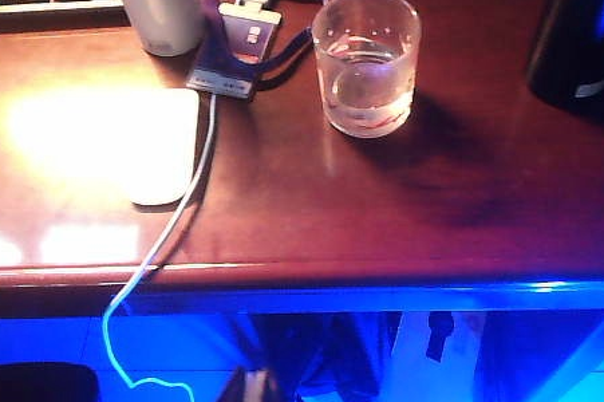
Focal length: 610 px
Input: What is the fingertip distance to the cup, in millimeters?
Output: Roughly 414 mm
